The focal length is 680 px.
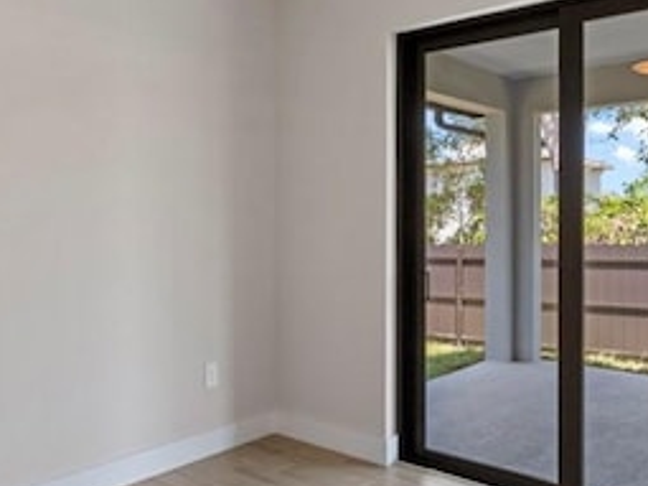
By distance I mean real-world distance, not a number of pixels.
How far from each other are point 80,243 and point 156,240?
1.41ft

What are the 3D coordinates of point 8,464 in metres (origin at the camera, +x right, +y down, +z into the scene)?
(-1.29, 0.90, 2.69)

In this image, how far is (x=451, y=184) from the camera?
3.61m

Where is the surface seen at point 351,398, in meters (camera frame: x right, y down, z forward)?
(0.13, 0.82, 3.62)

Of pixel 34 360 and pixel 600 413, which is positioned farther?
pixel 600 413

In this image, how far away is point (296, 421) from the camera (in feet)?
12.7

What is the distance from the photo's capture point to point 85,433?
117 inches

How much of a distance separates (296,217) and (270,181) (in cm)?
26

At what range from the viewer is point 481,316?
3.59 meters

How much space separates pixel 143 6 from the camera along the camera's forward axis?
3164mm

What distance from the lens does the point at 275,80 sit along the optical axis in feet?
12.9

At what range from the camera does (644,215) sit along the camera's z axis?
2922 mm

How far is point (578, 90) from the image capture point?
2.93m

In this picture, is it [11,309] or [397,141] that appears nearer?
[11,309]

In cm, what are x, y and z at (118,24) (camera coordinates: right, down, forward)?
(-96, -102, 305)

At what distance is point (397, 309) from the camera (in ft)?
11.7

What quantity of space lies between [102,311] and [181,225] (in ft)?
2.03

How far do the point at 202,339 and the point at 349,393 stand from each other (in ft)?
2.73

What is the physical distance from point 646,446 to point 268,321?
6.64ft

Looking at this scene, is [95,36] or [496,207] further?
[496,207]

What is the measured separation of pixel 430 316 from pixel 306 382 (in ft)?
2.63
